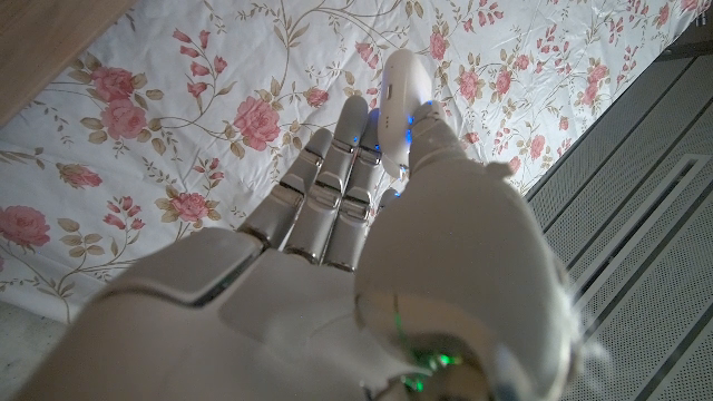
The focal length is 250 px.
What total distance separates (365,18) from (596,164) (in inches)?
61.90

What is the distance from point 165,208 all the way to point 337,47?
42.5 cm

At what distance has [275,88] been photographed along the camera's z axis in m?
0.46

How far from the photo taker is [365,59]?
49.7 centimetres

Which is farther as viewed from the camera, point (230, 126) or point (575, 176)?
point (575, 176)

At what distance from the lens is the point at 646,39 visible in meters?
0.72

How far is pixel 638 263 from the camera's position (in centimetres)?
104.1

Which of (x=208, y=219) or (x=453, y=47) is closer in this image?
(x=208, y=219)

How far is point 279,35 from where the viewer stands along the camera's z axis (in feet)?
1.42

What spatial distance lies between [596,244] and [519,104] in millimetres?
955

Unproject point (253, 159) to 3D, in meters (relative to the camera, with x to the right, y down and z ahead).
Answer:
(-0.210, -0.088, 0.481)

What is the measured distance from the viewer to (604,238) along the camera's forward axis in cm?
116.1

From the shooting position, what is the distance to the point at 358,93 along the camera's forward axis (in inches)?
20.47

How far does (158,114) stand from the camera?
16.11 inches

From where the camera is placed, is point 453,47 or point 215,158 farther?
point 453,47

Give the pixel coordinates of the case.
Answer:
(402, 81)

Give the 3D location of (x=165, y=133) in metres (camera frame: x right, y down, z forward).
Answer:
(-0.333, -0.119, 0.421)

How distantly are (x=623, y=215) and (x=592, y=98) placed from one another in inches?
30.71
